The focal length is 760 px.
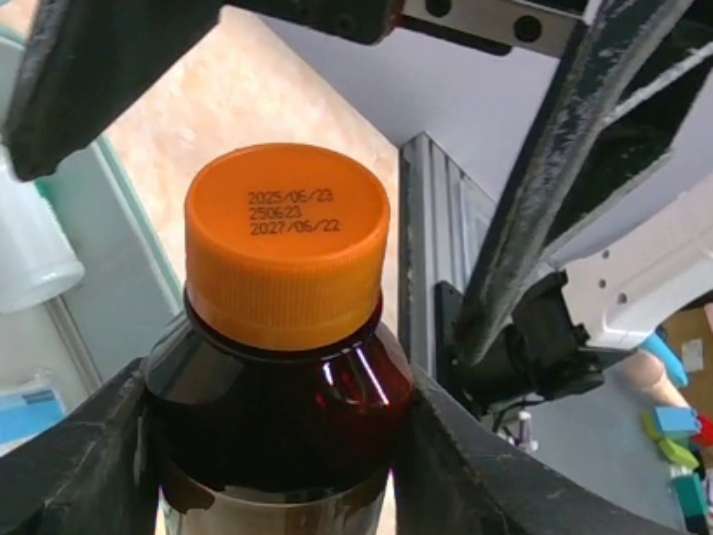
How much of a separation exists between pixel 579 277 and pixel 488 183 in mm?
373

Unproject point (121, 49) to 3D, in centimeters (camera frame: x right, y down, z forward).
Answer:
(-4.4, -4.0, 13.6)

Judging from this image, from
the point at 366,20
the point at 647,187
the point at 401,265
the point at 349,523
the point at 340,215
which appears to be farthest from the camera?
the point at 647,187

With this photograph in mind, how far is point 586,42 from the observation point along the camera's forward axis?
108mm

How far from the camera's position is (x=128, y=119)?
0.50 metres

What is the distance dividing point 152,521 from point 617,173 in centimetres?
10.8

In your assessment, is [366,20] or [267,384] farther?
[366,20]

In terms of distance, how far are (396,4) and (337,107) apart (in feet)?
1.95

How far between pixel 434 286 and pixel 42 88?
634 mm

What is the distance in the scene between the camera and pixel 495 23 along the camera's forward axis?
168mm

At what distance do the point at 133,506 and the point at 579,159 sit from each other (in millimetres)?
80

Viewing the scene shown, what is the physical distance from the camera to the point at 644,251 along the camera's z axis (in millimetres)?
542

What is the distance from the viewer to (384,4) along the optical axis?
0.546 feet

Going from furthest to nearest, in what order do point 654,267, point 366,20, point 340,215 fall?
point 654,267 → point 366,20 → point 340,215

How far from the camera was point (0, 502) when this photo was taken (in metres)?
0.07

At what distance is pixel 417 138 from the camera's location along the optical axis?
2.880 ft

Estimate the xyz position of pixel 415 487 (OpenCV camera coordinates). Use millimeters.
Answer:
(9, 33, 115)

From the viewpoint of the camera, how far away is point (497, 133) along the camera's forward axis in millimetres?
888

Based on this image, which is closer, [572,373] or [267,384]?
[267,384]

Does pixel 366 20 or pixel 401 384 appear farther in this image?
pixel 366 20

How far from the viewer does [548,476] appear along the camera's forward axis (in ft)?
0.31

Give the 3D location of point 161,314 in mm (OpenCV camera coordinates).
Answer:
(-92, 22, 347)

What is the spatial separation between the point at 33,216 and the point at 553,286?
40.5 centimetres
